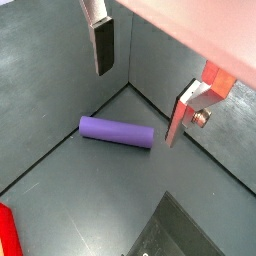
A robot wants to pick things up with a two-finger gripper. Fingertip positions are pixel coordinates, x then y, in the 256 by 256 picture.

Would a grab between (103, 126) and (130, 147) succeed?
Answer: No

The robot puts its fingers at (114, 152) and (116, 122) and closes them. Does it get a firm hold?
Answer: Yes

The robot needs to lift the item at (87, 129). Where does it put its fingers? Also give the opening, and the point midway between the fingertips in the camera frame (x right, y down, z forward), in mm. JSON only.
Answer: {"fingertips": [[111, 155], [121, 120]], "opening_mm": 70, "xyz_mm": [-17, 12, 331]}

